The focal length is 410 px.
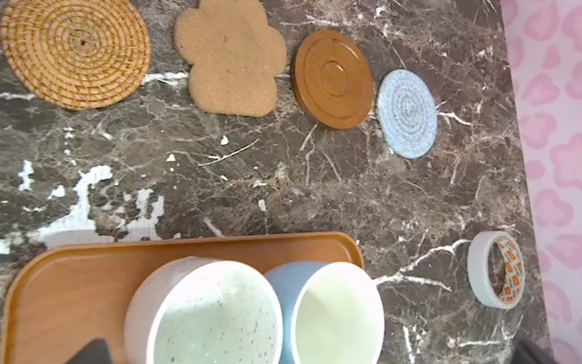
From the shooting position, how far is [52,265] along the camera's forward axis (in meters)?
0.312

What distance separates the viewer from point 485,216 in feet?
1.908

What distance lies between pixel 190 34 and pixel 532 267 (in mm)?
578

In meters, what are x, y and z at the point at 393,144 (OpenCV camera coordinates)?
(0.124, -0.045, 0.496)

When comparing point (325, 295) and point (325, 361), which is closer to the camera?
point (325, 361)

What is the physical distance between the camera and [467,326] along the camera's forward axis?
1.760 feet

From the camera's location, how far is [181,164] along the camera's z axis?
369 millimetres

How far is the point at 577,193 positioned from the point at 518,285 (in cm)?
21.3

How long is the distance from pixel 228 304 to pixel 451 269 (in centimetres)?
31.2

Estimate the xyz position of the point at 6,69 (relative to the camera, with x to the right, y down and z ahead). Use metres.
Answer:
(-0.211, -0.080, 0.308)

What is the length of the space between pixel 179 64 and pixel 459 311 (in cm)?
43.4

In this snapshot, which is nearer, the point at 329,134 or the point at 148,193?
the point at 148,193

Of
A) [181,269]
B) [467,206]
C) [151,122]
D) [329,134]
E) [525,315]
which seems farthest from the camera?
[525,315]

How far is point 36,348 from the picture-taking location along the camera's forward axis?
304 millimetres

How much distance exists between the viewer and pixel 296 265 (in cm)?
34.8

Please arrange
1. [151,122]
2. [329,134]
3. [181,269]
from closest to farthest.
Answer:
[181,269] < [151,122] < [329,134]

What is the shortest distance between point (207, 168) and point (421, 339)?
31.1 cm

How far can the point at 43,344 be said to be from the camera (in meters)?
0.307

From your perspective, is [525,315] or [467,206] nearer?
[467,206]

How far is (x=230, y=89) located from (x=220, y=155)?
6.0cm

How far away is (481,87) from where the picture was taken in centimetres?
61.5

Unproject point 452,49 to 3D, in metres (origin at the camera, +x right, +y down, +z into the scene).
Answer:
(0.242, -0.186, 0.588)

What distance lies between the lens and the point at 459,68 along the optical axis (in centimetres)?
59.3
